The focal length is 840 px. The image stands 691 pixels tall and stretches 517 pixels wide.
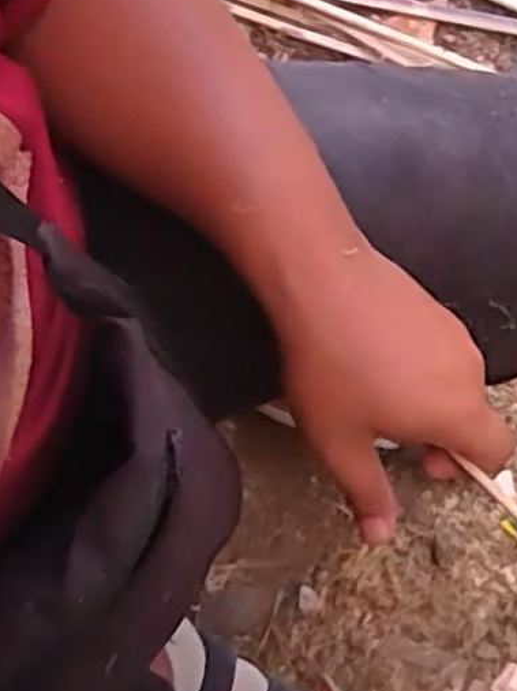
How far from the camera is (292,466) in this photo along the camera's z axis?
32.09 inches

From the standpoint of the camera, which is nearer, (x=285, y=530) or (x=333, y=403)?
(x=333, y=403)

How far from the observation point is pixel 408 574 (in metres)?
0.785

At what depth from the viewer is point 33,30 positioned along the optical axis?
37.2cm

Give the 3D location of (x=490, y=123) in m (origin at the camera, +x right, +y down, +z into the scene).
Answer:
(0.115, -0.110, 0.407)

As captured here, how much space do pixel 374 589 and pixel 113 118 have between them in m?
0.544

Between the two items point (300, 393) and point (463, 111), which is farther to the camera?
point (463, 111)

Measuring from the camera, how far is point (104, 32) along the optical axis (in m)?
0.371

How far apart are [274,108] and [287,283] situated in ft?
0.263

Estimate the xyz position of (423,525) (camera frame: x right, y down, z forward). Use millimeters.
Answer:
(158, 171, 792)

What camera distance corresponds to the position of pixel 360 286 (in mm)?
362

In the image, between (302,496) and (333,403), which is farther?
(302,496)

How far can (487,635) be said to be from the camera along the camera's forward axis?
75.8 cm

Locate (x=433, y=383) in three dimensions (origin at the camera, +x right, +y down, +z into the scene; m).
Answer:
(0.076, 0.016, 0.361)

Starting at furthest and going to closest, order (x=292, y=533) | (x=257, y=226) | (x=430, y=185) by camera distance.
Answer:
(x=292, y=533)
(x=430, y=185)
(x=257, y=226)

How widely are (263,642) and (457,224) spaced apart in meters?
0.515

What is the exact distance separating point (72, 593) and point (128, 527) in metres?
0.032

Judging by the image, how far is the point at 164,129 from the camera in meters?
0.371

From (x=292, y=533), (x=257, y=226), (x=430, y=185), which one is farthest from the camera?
(x=292, y=533)

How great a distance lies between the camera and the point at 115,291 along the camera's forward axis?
331mm

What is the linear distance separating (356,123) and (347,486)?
0.178 metres

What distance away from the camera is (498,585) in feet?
2.474

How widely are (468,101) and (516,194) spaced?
5.6cm
